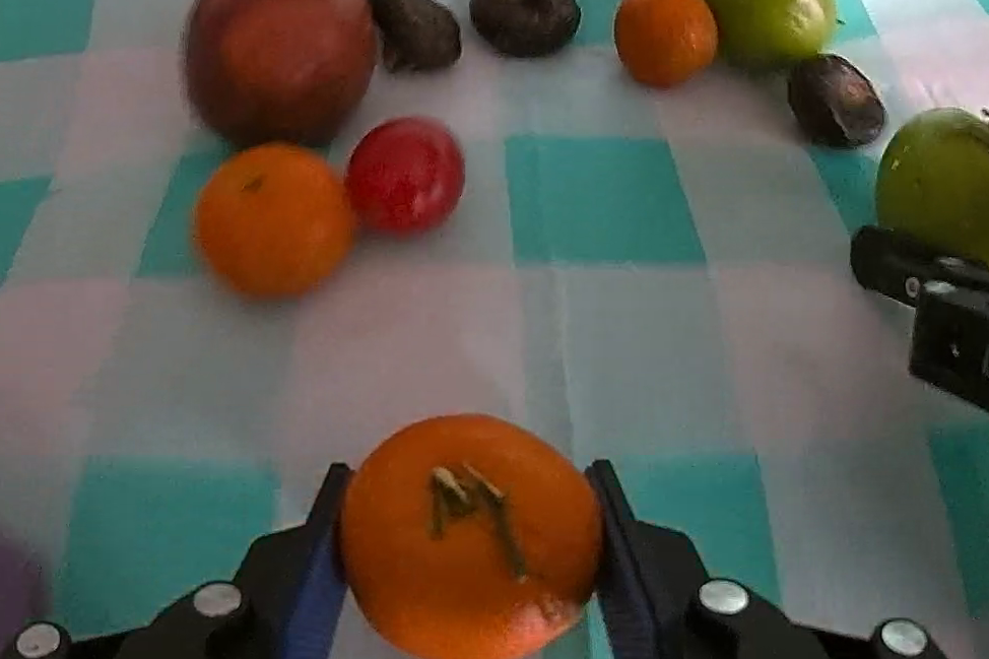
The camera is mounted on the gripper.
<question>If a banner gradually covered the image from the top down, which of the red tomato at column 403, row 175 or the brown-red apple at column 279, row 51 would be hidden first?</question>
<answer>The brown-red apple.</answer>
<question>If you faced the camera, which of your ears, right or left, would be nearer to the brown-red apple at column 279, row 51?</question>
<answer>Right.</answer>
<question>Suppose the gripper picks items starting from the bottom of the frame and working up. Which of the red tomato at column 403, row 175 or the brown-red apple at column 279, row 51 does it pick first?</question>
<answer>The red tomato.</answer>
